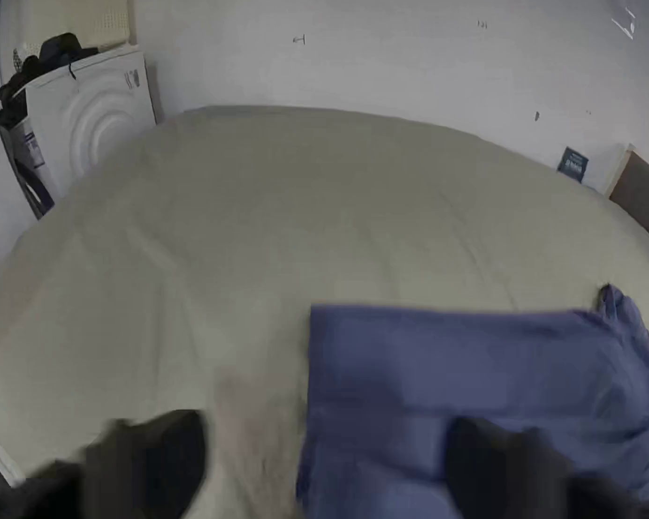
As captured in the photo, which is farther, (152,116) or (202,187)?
(152,116)

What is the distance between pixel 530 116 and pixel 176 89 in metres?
1.502

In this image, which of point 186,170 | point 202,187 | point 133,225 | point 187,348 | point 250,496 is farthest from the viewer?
point 186,170

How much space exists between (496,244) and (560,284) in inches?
4.98

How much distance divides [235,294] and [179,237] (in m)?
0.134

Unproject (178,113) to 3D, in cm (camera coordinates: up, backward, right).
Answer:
(69.5, -100.1, -65.8)

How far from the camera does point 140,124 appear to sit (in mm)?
816

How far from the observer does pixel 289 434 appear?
169mm

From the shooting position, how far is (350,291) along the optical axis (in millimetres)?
266

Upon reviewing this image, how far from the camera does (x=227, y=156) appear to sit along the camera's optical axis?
0.506 metres

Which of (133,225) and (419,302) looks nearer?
(419,302)

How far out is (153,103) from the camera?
0.961 m

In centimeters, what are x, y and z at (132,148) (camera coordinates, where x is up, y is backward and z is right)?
(34.1, -60.5, -54.5)

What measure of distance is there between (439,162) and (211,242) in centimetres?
51.3

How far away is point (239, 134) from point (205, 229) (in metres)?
0.401

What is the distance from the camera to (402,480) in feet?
0.393

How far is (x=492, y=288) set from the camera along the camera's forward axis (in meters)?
0.283

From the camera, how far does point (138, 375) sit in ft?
0.624

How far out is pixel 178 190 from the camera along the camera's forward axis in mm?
405

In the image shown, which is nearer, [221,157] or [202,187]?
[202,187]

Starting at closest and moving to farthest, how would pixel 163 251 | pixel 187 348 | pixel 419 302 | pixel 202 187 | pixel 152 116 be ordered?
pixel 187 348
pixel 419 302
pixel 163 251
pixel 202 187
pixel 152 116

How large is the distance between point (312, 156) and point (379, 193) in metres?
0.175

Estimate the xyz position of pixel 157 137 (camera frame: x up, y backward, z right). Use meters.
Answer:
(0.383, -0.654, -0.491)
